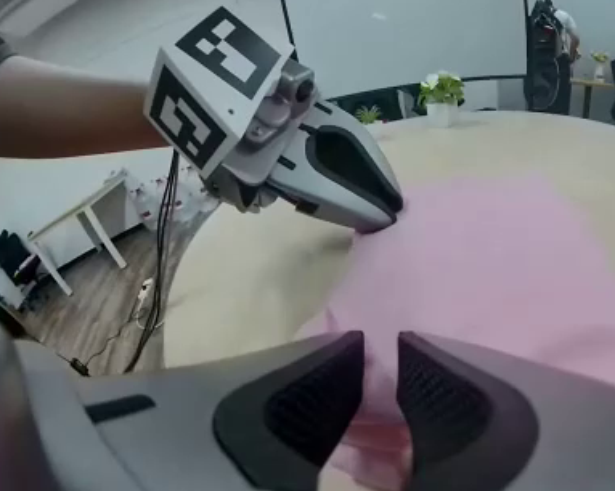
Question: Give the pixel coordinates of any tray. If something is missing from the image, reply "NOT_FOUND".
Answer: NOT_FOUND

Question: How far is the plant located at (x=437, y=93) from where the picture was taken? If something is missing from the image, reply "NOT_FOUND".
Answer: 46 centimeters

